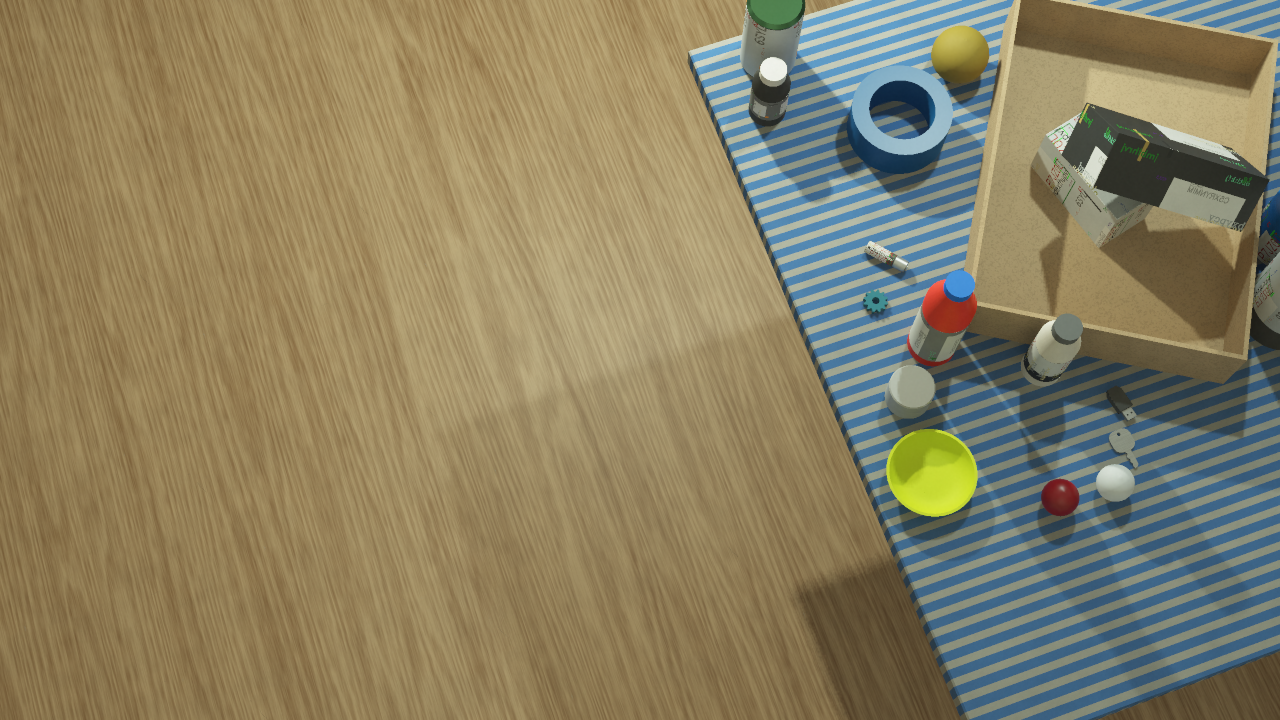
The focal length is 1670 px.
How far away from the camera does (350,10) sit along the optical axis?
113.26 inches

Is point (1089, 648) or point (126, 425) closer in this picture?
point (1089, 648)

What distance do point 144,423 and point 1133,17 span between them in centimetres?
158.6

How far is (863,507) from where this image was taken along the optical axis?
2.578 meters

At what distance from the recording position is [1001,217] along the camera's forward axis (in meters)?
1.911

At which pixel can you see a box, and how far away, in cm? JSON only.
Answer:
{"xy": [1164, 167], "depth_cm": 173.7}

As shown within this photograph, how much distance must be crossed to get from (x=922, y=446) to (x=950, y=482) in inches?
1.92

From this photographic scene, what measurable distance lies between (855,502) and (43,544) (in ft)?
4.072

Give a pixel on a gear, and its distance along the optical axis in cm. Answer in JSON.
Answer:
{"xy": [875, 297], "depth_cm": 187.1}

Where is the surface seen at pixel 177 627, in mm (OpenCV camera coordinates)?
(-692, 400, 2503)

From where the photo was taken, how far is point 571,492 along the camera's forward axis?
2582 mm

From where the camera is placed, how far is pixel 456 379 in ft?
8.675

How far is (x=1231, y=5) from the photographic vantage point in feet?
6.611

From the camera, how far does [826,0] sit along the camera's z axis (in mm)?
2893

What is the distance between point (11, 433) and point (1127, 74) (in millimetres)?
1736

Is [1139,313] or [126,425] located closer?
[1139,313]

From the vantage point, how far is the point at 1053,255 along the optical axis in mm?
1895

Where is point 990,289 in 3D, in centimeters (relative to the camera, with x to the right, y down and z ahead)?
(39.4, -7.9, 187.9)

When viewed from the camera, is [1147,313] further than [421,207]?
No
